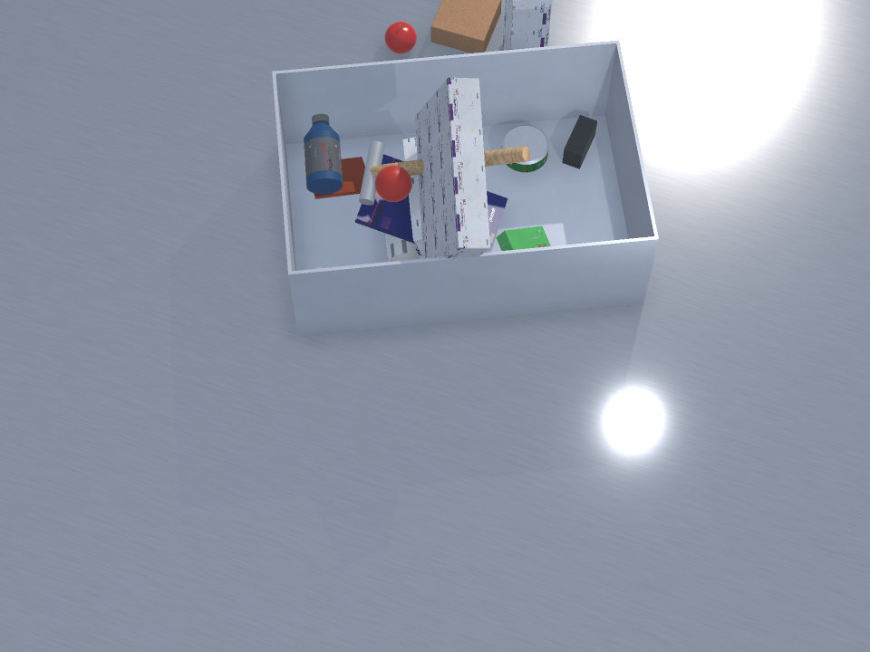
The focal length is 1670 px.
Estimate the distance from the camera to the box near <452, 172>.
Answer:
2.64 m
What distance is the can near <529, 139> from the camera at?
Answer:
3.00 m
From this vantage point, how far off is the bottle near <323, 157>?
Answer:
2.84 m
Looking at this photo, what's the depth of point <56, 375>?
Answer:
2.83 m
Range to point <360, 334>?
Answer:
2.86 m
